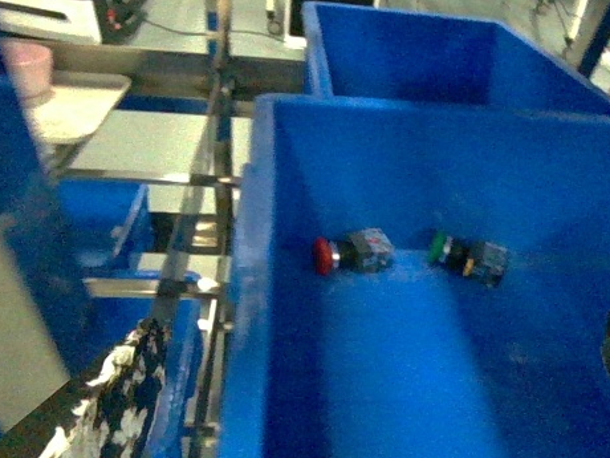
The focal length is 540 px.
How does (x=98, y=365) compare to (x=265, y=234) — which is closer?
(x=98, y=365)

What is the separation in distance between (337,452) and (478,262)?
238 millimetres

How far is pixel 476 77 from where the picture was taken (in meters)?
0.956

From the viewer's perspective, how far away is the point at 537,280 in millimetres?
563

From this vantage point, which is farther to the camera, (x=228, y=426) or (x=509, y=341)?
(x=509, y=341)

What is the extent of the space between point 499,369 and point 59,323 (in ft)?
1.281

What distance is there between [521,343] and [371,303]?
147mm

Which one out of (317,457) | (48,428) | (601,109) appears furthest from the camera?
(601,109)

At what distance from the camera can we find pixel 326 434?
0.420 m

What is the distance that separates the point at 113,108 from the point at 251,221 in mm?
616

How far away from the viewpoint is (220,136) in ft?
3.113

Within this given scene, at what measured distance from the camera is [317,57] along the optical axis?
0.630 meters

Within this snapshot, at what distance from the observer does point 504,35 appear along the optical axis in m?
0.871

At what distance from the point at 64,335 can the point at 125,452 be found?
0.445ft

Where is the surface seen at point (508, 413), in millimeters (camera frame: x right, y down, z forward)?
(170, 155, 442)

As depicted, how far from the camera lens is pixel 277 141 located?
49.3cm

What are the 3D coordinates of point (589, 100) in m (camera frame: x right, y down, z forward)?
(0.349, -0.158, 0.630)

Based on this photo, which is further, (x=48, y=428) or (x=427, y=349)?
(x=427, y=349)

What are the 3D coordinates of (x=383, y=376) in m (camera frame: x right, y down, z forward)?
(0.068, 0.127, 0.463)

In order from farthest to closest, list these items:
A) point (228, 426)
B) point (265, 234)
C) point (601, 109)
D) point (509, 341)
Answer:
point (601, 109) > point (509, 341) > point (265, 234) > point (228, 426)

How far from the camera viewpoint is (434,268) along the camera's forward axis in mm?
564

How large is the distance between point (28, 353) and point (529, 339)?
439 millimetres

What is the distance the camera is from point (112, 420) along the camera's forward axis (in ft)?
0.271
